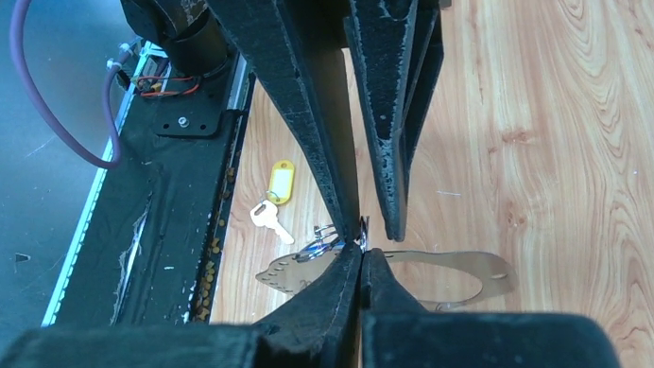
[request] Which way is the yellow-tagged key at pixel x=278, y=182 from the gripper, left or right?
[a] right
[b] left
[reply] [b]
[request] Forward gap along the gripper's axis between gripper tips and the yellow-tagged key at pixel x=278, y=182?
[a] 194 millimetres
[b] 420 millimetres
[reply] [a]
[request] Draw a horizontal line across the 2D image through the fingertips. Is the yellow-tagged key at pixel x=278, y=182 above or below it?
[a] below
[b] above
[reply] [b]
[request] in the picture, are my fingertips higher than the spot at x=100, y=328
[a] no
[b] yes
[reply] [b]
